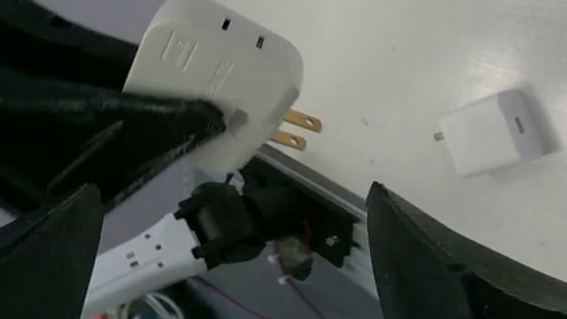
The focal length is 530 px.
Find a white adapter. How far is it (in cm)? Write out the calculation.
Location: (203, 51)
Edges: (140, 48), (279, 123)
Apparent size = sqrt((279 - 140)**2 + (123 - 48)**2) = 158 px
Actual size ~ 5.4 cm
Depth = focal length * actual size / apparent size = 530 * 5.4 / 158 = 18.1 cm
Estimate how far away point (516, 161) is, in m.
0.375
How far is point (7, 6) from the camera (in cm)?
21.3
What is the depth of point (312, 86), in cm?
59.1
